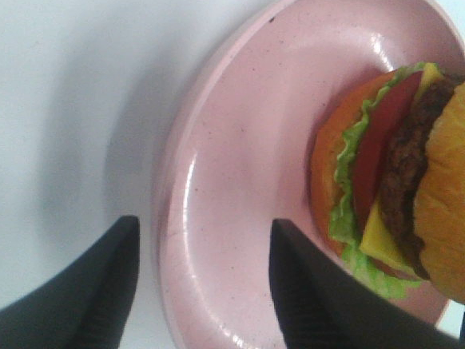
To grab the burger @ (401, 182), do I steer left or right? Answer: Right.
Tell the distance of the fingers tips to the pink plate @ (225, 204). (in cm) Roughly is fine. Answer: 4 cm.
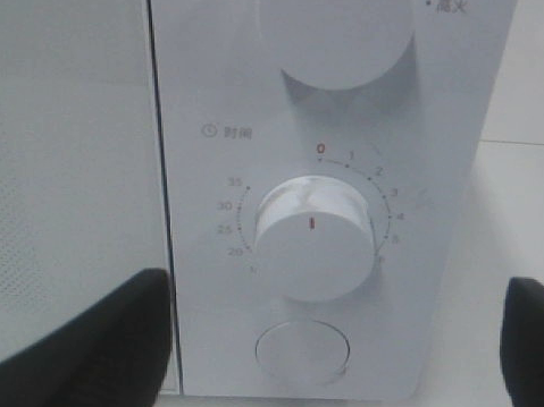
To grab the button @ (303, 354), do I steer left or right? Answer: Left.
